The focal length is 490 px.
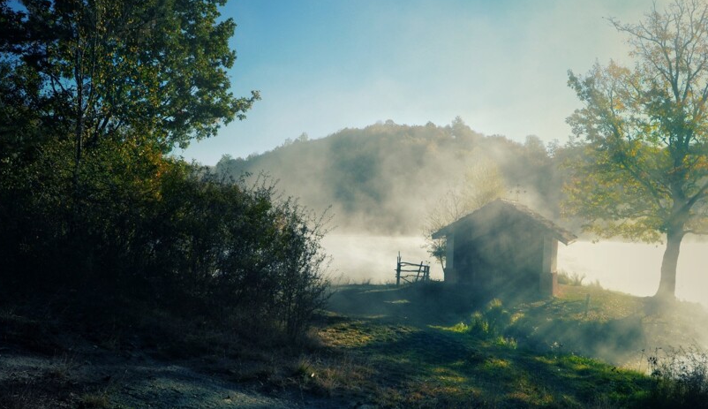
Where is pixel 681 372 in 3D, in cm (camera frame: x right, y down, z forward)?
(740, 379, 1076)

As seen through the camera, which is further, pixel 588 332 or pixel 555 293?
pixel 555 293

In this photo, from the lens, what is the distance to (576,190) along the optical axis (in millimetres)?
31589

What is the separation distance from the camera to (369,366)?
33.1 feet

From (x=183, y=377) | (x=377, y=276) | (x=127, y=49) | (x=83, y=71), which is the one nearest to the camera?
(x=183, y=377)

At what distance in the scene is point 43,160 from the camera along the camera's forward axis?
429 inches

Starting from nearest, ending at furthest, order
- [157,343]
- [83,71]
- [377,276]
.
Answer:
1. [157,343]
2. [83,71]
3. [377,276]

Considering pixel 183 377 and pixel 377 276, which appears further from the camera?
pixel 377 276

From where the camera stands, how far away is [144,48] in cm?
1858

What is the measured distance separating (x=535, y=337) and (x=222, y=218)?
15165 mm

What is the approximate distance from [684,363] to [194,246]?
11.8m

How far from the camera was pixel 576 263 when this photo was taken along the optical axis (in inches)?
2116

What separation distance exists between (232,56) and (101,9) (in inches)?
415

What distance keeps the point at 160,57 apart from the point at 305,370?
15.8 m

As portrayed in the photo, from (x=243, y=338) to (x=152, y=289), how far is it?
7.60ft

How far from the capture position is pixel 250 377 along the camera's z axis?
8082 millimetres

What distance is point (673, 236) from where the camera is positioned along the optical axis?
27.9 metres

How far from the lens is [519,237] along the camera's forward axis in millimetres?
31033

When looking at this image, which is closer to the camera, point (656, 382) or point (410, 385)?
point (410, 385)

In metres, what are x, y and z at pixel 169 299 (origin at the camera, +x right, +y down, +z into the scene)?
(-3.98, 2.06, 10.77)

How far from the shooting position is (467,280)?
31792mm

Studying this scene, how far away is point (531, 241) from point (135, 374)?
2757 centimetres

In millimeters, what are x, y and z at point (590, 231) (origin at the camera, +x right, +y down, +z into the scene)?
(15596, 1756, 31688)
